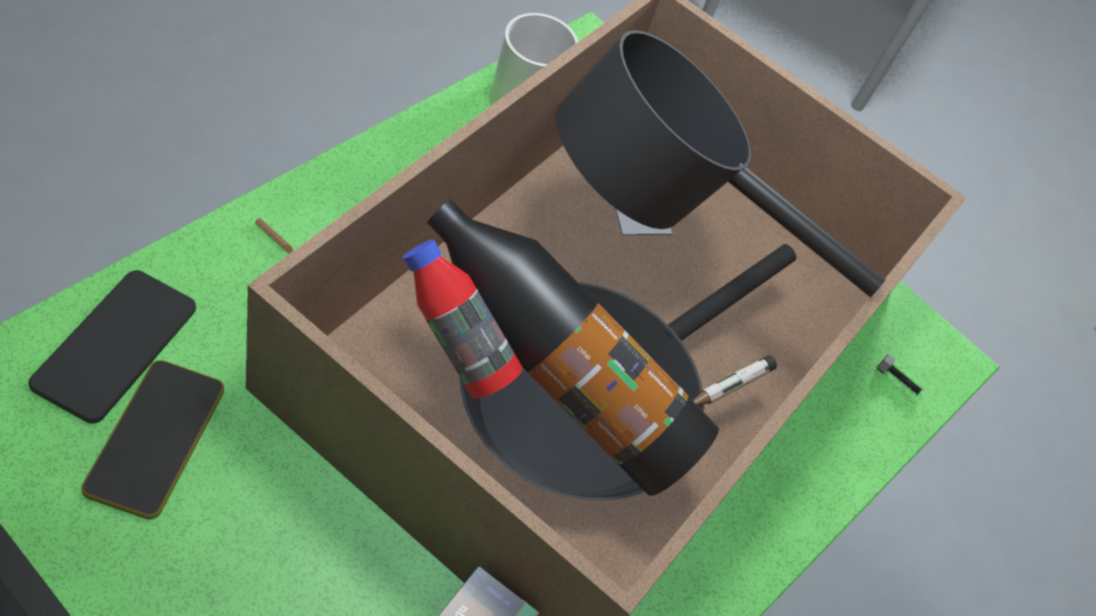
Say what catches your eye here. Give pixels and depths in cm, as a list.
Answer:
- pot (664, 162): 105.7 cm
- marker (736, 381): 113.6 cm

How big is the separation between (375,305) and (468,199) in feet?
0.48

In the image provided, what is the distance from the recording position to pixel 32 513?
98.3 centimetres

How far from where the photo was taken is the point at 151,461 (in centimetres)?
102.3

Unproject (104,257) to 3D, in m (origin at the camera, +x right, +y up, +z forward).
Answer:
(-0.720, 0.081, 1.907)

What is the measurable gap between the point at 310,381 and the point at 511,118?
0.34 meters

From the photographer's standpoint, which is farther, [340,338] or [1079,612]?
[1079,612]

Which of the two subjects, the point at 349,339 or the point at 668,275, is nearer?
the point at 349,339

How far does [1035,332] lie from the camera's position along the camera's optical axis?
226.7cm

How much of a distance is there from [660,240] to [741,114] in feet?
0.55

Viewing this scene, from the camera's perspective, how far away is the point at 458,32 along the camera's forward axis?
238.0 centimetres

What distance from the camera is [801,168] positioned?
1.30 m

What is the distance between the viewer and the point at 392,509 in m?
1.04

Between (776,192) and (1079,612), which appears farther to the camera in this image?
(1079,612)

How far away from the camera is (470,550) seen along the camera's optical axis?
38.67 inches

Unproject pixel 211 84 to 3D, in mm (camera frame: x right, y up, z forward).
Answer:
(-619, 412, 2161)

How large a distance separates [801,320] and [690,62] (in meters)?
0.31

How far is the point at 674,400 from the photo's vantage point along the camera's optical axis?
101.9 cm
